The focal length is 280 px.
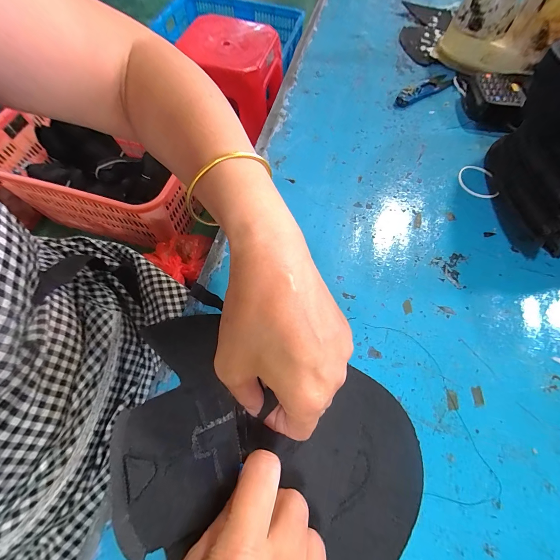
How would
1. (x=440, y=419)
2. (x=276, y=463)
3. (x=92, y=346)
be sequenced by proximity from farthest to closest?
(x=92, y=346)
(x=440, y=419)
(x=276, y=463)

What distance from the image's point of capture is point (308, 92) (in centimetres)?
36.8

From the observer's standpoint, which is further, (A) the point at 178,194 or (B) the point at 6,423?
(A) the point at 178,194

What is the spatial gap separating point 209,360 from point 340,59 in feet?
1.523

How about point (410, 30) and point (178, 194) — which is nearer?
point (410, 30)

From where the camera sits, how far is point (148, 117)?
192 mm

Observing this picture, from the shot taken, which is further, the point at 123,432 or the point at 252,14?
the point at 252,14

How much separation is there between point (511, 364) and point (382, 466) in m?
0.137

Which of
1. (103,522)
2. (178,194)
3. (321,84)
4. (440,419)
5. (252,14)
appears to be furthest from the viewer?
(252,14)

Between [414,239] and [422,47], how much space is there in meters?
0.361

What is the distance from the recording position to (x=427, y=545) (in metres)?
0.176

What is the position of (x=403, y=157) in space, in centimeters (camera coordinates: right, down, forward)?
(14.3, -14.2, 32.0)

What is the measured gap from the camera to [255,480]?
13.9cm

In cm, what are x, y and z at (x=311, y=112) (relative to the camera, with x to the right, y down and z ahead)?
(4.0, -21.2, 34.9)

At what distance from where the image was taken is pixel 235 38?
961mm

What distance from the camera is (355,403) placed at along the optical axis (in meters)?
0.206

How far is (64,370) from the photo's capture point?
24.0cm

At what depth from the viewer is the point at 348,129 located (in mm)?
338

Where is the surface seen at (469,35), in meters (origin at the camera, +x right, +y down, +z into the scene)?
(0.257, -0.332, 0.374)

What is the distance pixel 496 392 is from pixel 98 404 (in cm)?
35.4

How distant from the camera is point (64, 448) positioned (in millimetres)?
240

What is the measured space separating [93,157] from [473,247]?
132.7cm
